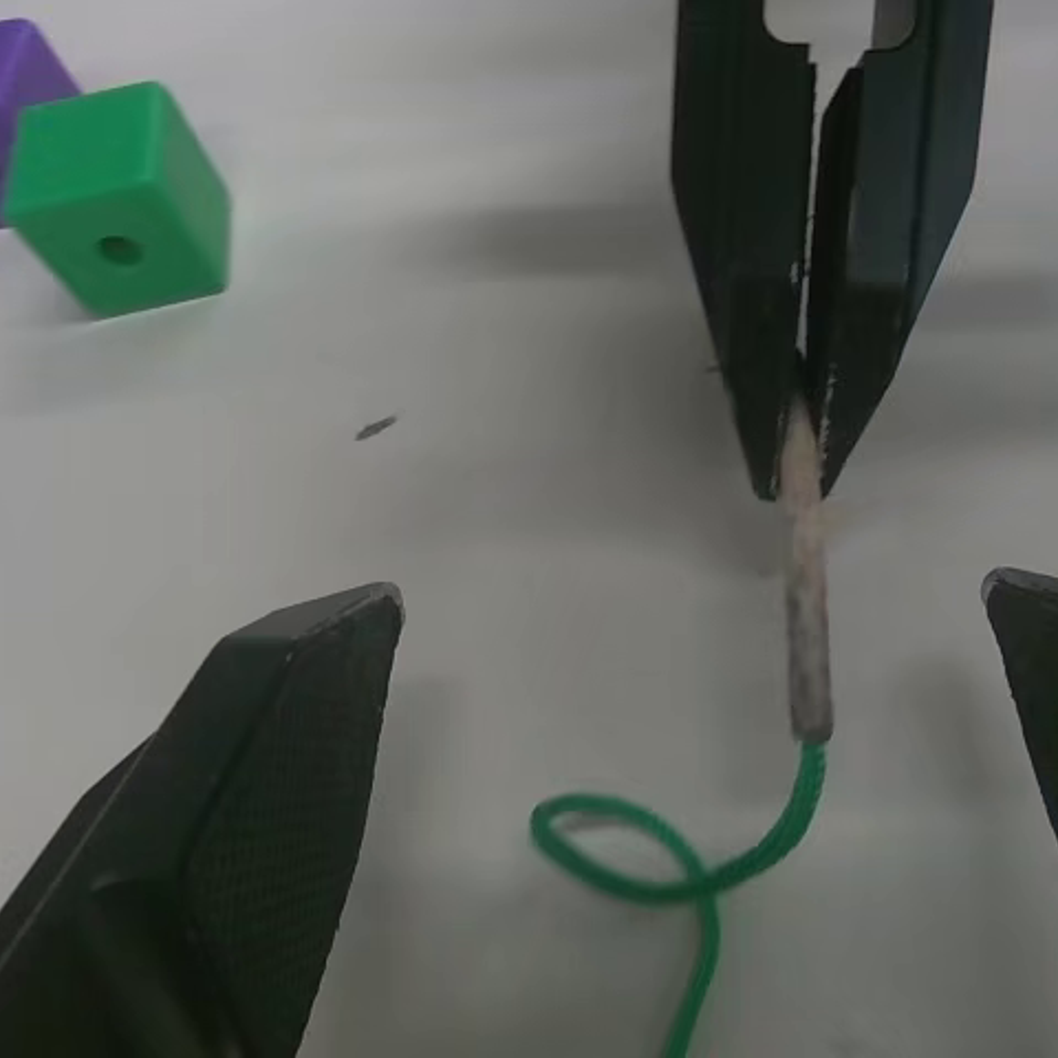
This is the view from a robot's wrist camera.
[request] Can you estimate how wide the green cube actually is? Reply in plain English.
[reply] 43 mm
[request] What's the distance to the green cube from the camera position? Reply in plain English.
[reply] The camera is 151 mm from the green cube.
